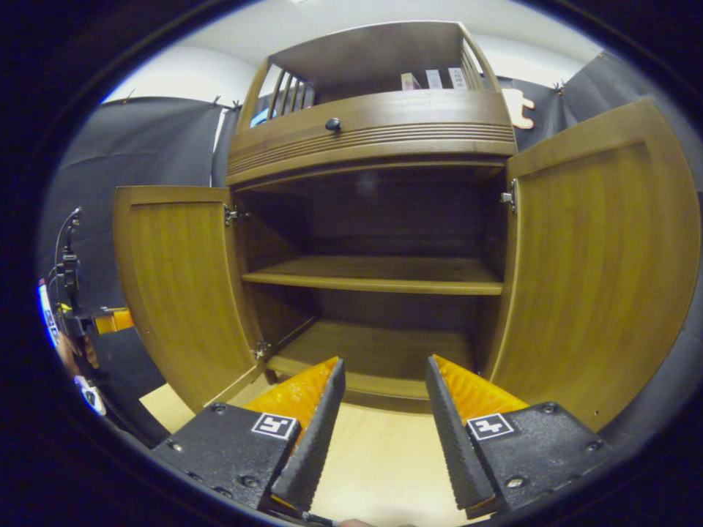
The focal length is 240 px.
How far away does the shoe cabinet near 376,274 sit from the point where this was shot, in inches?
17.6
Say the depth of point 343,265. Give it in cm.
55.0
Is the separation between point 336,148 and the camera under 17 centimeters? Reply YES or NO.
NO.
